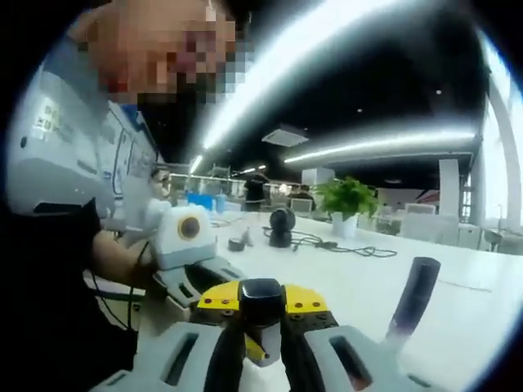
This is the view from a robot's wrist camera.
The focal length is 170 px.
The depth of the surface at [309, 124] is 321 cm.
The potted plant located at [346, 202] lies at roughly 79 cm from the camera.
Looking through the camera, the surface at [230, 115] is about 308 cm away.
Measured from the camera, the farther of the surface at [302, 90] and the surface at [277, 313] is the surface at [302, 90].
